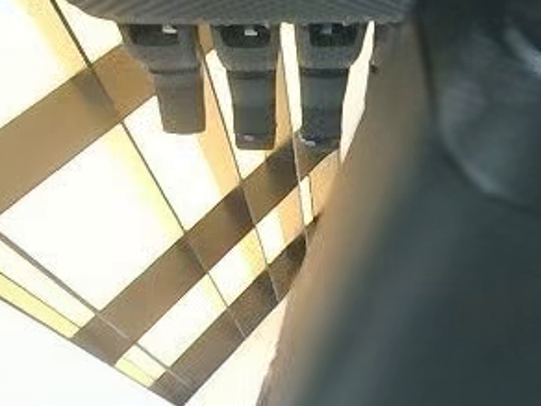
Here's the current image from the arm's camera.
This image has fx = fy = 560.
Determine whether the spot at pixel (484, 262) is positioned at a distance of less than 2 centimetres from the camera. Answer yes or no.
no
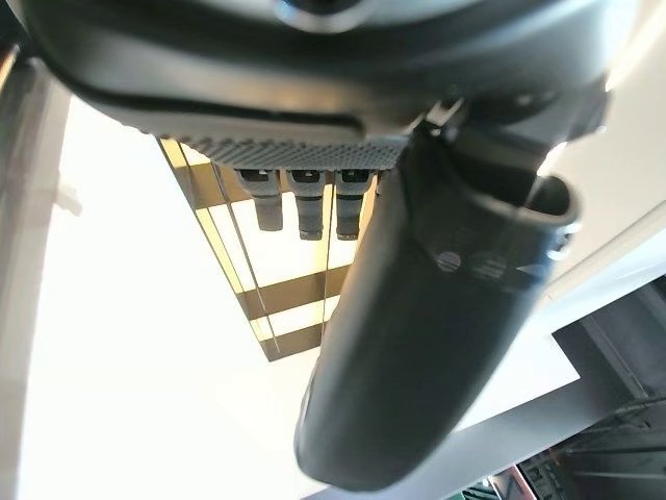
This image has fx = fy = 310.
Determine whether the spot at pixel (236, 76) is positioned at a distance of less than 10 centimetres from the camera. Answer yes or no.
yes
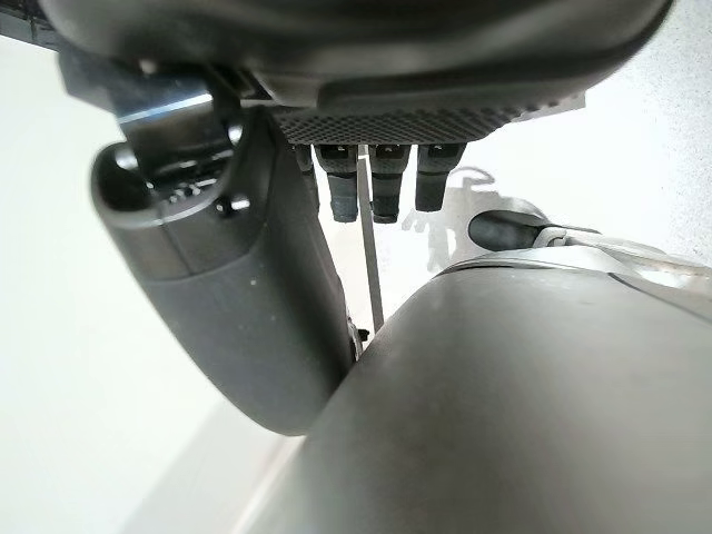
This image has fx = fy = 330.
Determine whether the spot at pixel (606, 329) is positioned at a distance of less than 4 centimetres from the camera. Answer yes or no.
no
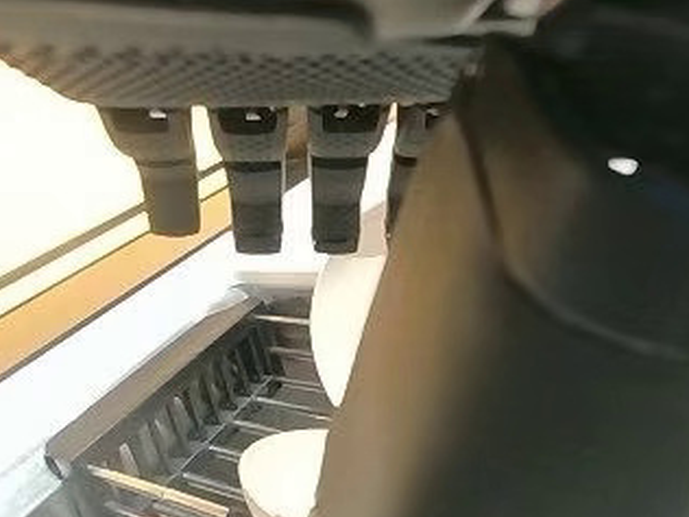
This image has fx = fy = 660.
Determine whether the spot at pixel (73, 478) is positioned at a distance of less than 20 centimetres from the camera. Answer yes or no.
no
